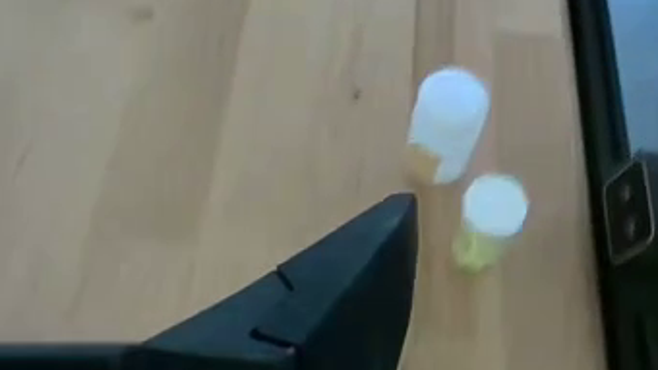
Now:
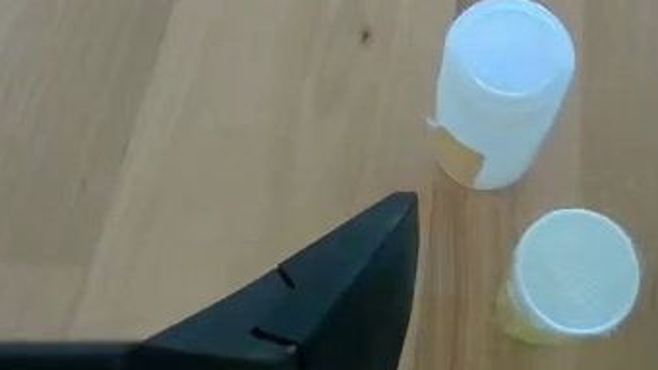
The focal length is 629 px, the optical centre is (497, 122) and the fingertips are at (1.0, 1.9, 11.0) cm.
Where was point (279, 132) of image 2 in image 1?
[308, 155]
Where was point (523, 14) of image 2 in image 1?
[458, 77]
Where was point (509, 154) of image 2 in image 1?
[456, 157]
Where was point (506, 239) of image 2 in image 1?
[454, 211]
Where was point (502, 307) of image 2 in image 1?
[455, 253]
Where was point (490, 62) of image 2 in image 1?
[441, 105]
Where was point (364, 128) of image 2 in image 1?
[361, 150]
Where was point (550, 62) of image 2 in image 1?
[475, 104]
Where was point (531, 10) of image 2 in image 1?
[464, 76]
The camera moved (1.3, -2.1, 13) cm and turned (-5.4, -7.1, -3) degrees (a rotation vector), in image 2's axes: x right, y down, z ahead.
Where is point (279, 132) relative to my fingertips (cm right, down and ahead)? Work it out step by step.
In image 1: (308, 155)
Lens distortion: small
With the camera's turn undone = (308, 155) rotated by (5.4, 7.1, 3) degrees = (390, 88)
Parallax in x = 390 − 279 = 111 px
Pixels from centre = 390 − 497 = -107 px
Depth = (focal length × move right − pixels from centre × move ahead) ÷ parallax = (629 × 1.3 − (-107) × 13) ÷ 111 = (817.7 − (-1391)) ÷ 111 = 2208.7 ÷ 111 = 19.9 cm
Right of the camera = (x − centre x) × depth ÷ focal length = (279 − 497) × 19.9 ÷ 629 = -6.9 cm
Down from the camera = (y − centre y) × depth ÷ focal length = (132 − 122) × 19.9 ÷ 629 = 0.3 cm
From the fingertips = (right, down, depth) − fingertips = (-6.9, 0.3, 19.9) − (1.0, 1.9, 11.0) = (-7.9, -1.6, 8.9) cm
Would the fingertips close on that exact spot? no
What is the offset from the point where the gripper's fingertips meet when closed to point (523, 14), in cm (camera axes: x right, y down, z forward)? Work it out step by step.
In image 1: (458, 77)
Lens distortion: small, but the parallax is too slight for a reliable depth
Depth ≈ 15.4 cm
Right of the camera = (x − centre x) × depth ÷ focal length = (523 − 497) × 15.4 ÷ 629 = 0.6 cm
Down from the camera = (y − centre y) × depth ÷ focal length = (14 − 122) × 15.4 ÷ 629 = -2.6 cm
From the fingertips = (right, down, depth) − fingertips = (0.6, -2.6, 15.4) − (1.0, 1.9, 11.0) = (-0.4, -4.5, 4.4) cm
Would the fingertips close on that exact spot? no
